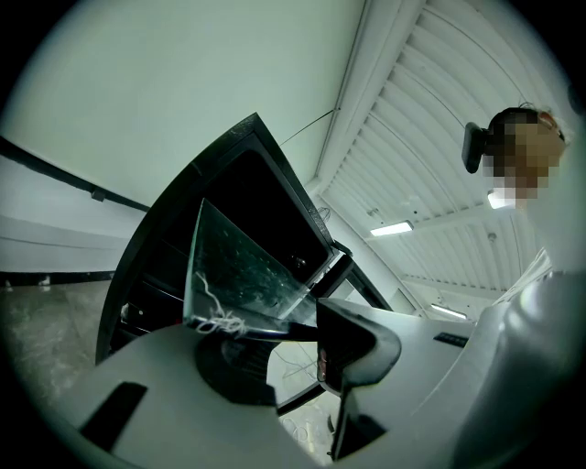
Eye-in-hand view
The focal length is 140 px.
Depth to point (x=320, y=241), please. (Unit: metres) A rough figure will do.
0.31 m
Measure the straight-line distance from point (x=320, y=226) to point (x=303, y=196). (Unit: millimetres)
85 mm
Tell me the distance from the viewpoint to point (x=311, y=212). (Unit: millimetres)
262 mm
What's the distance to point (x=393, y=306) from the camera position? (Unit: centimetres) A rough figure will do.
236 cm
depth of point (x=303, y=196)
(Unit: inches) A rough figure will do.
9 in
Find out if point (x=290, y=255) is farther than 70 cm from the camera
no
